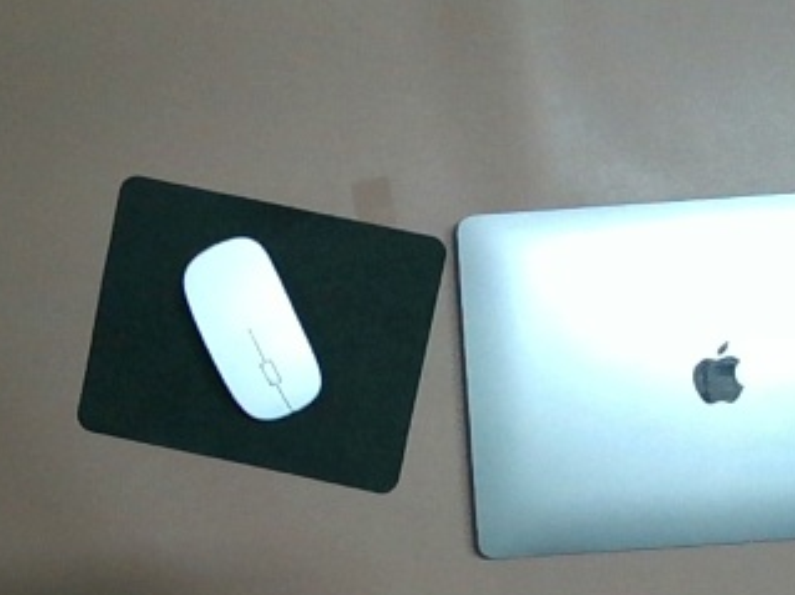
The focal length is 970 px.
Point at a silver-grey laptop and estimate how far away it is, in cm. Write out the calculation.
Location: (701, 372)
Edge pixels: (705, 199), (728, 540)
Size in the image = sqrt((728 - 705)^2 + (540 - 199)^2) = 342 px
Real size ≈ 20.9 cm
Distance from the camera = focal length * real size / size in the image = 970 * 20.9 / 342 = 59.3 cm
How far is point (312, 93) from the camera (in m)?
0.592
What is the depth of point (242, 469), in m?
0.611
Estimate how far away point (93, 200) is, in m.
0.601
